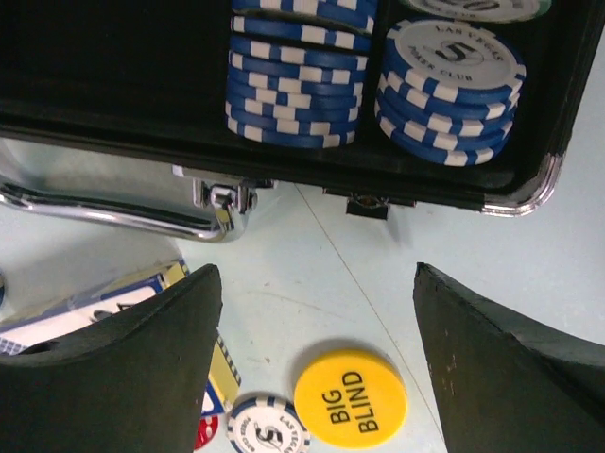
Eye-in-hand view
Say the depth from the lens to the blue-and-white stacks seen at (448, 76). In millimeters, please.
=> ~103 millimeters.
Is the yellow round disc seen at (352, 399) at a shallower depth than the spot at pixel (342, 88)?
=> Nope.
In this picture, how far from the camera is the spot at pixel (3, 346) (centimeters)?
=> ~17.8 centimeters.
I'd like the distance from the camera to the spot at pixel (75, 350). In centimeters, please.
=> ~7.4 centimeters.
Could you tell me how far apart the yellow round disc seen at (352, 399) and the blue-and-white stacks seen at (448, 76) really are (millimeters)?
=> ~137 millimeters.
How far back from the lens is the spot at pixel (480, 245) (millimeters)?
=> ~153 millimeters.
